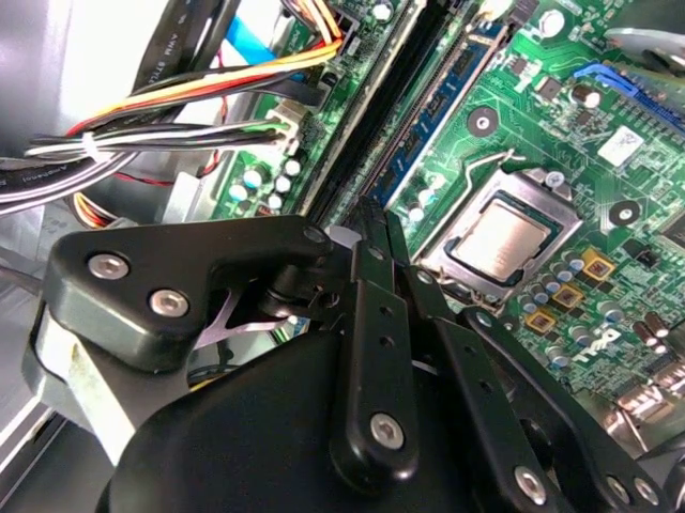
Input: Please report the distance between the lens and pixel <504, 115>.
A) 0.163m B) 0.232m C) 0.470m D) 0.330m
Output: A) 0.163m
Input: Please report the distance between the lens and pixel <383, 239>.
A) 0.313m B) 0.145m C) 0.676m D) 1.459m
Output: B) 0.145m
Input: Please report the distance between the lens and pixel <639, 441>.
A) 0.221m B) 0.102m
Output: A) 0.221m
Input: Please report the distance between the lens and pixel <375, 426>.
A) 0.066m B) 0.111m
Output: A) 0.066m
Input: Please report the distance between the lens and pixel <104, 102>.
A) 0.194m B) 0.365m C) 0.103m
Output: A) 0.194m
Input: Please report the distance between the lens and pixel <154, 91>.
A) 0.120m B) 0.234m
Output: A) 0.120m
